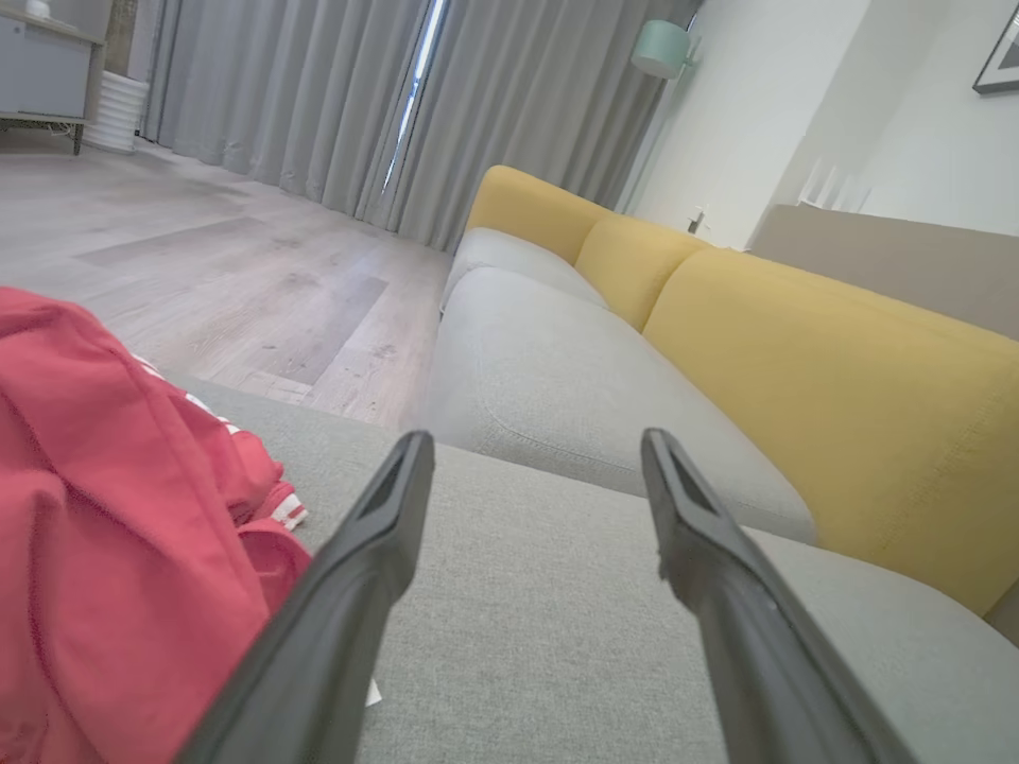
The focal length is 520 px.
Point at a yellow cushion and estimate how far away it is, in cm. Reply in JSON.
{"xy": [932, 431], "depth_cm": 70.7}
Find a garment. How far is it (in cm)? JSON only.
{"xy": [59, 489], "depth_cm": 13.1}
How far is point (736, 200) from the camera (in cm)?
204.0
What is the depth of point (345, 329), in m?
1.602
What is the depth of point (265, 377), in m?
1.163
